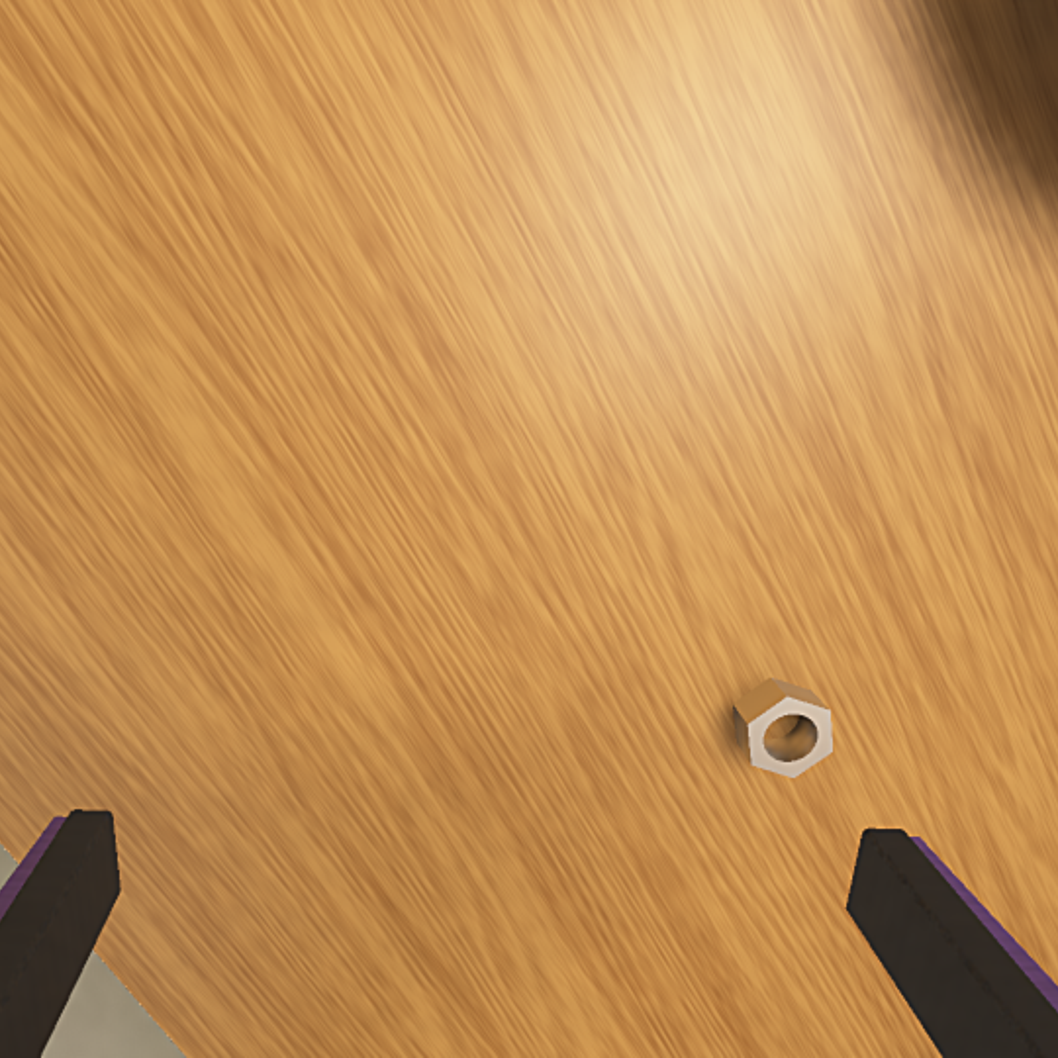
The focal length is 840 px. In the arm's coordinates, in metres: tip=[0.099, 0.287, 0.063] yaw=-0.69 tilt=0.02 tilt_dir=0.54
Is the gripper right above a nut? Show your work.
Nut: at (796, 741)
Going straight down, the gripper lands at: (456, 610)
Error right in the picture ≈ 0.084 m
Error up in the picture ≈ -0.031 m
Picture right, in the arm's axes = (cos(yaw), sin(yaw)) = (cos(-0.69), sin(-0.69)) = (0.771, -0.637)
Picture up, in the arm's axes = (-sin(yaw), cos(yaw)) = (0.637, 0.771)
Move = error right × picture right + error up × picture up = 0.084 × (0.771, -0.637) + (-0.031) × (0.637, 0.771) = (0.045, -0.077) m
New position = tip + move = (0.099, 0.287) + (0.045, -0.077) = (0.144, 0.210) m
Length of the move = √(0.045² + (-0.077)²) = 0.089 m
Lined up (within 0.02 m)? 0.089 ≥ 0.02, so no
